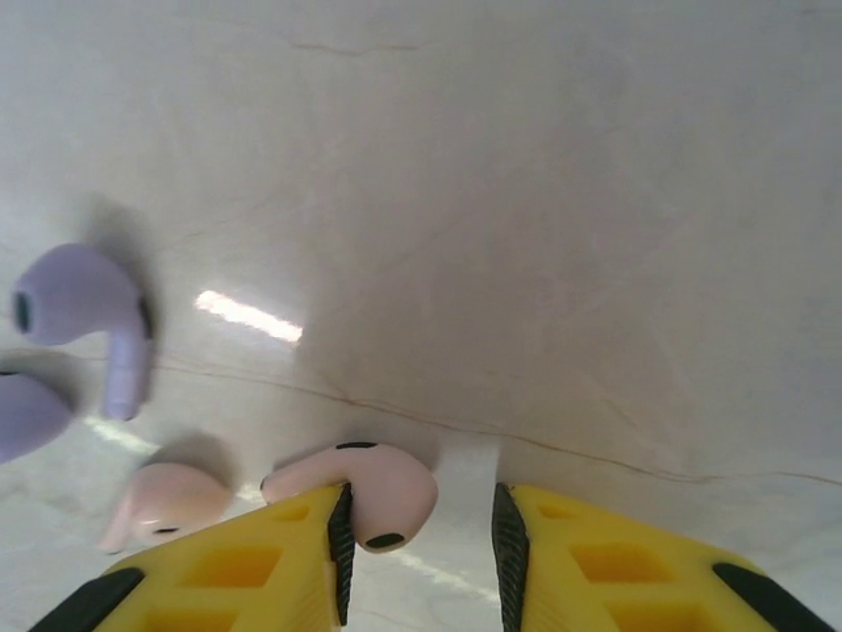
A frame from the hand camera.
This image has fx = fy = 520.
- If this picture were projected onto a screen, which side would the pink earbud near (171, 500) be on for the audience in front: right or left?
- left
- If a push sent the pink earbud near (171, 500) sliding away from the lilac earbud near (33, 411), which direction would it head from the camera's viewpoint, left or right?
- right
